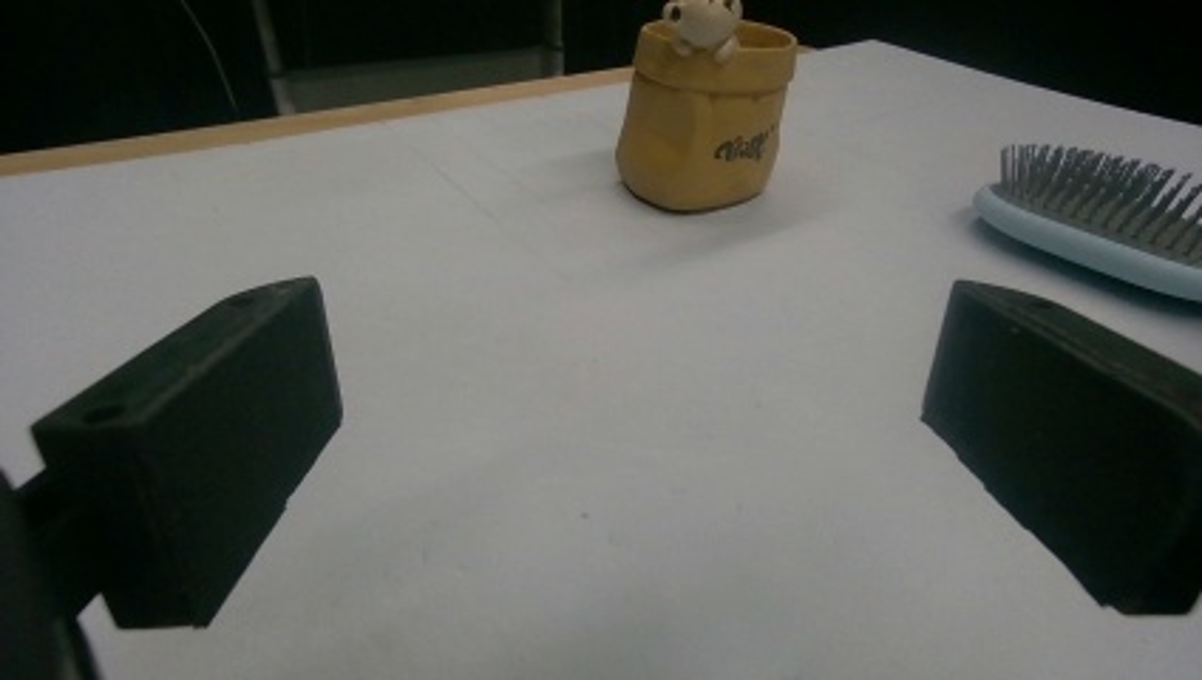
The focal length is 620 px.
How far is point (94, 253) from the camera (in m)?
0.255
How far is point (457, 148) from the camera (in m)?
0.368
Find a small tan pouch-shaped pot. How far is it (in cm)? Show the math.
Position in the image: (704, 120)
Opposite edges: (630, 92), (780, 120)
Span in pixels = √((780 - 630)² + (120 - 92)²) = 153 px
Real span ≈ 7.5 cm
Distance = focal length · real span / span in pixels = 620 · 7.5 / 153 = 30.4 cm
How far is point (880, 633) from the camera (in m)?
0.145
